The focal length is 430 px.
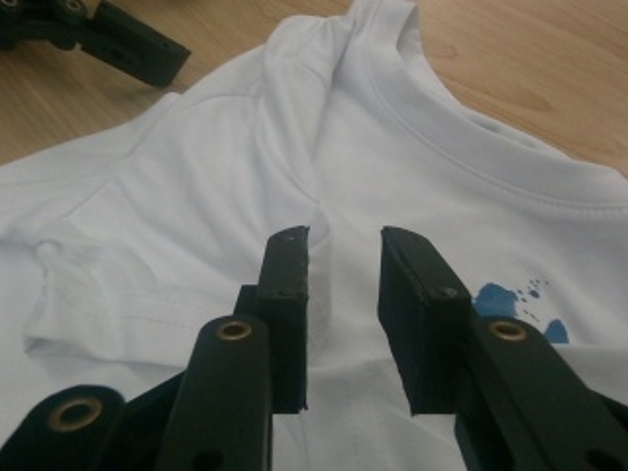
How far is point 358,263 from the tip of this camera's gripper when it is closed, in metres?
0.037

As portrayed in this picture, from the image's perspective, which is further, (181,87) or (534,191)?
(181,87)

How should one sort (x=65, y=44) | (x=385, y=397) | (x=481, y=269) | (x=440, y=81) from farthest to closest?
(x=440, y=81) > (x=65, y=44) > (x=481, y=269) > (x=385, y=397)

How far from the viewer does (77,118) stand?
19.5 centimetres

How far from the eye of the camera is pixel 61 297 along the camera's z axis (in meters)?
0.144

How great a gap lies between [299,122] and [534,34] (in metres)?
0.132

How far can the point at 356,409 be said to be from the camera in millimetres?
126

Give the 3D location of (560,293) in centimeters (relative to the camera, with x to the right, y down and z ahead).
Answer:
(8.2, 1.9, 14.2)

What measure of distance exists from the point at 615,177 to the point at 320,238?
101mm

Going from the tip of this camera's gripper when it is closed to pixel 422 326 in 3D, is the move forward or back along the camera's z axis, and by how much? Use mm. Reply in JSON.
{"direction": "back", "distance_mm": 39}

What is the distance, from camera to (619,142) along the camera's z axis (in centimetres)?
17.4

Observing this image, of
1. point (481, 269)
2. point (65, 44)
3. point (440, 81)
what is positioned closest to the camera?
point (481, 269)

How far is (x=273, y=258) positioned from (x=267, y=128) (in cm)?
9.6

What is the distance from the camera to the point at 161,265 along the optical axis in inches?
5.90

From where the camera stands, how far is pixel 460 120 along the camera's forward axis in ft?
0.535

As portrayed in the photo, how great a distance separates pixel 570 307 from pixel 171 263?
0.443ft

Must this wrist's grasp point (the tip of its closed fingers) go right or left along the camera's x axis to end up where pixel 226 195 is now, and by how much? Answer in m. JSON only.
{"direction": "left", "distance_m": 0.040}

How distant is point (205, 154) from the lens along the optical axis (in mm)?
167

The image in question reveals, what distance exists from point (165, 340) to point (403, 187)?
10.1 centimetres

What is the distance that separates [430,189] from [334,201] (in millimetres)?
37

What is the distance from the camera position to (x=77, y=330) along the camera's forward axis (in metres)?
0.140

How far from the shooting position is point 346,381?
129mm

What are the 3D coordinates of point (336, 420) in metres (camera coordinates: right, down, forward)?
(0.007, 0.054, 0.125)

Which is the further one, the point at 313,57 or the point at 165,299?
the point at 313,57

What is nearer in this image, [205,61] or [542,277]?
[542,277]

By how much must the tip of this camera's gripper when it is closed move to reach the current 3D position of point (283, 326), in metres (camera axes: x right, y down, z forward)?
(-0.013, 0.009, -0.039)

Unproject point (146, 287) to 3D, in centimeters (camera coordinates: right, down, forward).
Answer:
(-5.7, 1.8, 14.3)
